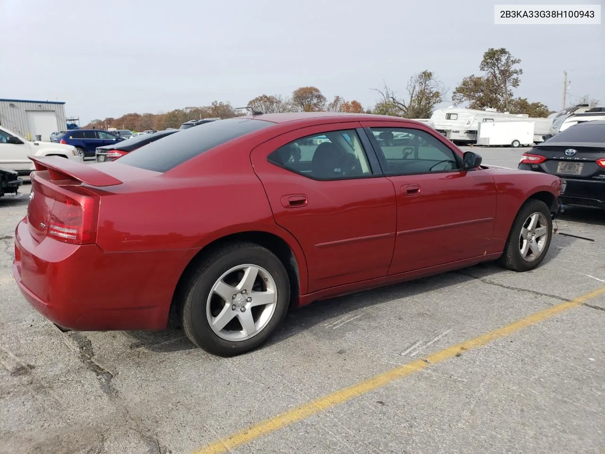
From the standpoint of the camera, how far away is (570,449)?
2.25m

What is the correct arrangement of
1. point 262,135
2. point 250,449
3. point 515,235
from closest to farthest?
point 250,449
point 262,135
point 515,235

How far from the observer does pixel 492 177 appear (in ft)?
14.4

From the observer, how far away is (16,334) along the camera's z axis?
3.36m

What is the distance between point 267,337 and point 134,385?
866 mm

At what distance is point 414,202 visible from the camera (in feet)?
12.3

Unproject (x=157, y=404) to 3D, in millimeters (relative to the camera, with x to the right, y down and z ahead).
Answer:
(-766, 938, 2576)

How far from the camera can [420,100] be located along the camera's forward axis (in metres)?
46.4

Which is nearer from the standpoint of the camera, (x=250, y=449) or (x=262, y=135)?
(x=250, y=449)

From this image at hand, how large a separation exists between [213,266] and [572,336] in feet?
8.31

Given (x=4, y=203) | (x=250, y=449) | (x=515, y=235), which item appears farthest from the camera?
(x=4, y=203)

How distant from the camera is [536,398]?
2.65 meters

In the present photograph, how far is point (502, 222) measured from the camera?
14.8 feet

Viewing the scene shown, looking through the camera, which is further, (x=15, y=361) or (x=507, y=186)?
(x=507, y=186)

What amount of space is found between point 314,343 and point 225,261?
0.88 meters

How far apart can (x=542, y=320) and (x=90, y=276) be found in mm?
3176

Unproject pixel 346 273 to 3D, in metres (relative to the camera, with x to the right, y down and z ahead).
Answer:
(0.32, 0.34, 3.52)

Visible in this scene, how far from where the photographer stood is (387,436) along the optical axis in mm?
2326

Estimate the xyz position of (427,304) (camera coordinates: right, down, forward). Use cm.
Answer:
(103, 63, 400)

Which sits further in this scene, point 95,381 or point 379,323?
point 379,323

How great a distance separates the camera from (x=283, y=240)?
3.17m

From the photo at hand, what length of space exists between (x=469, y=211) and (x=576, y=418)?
2008mm

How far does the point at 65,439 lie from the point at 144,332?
118 centimetres
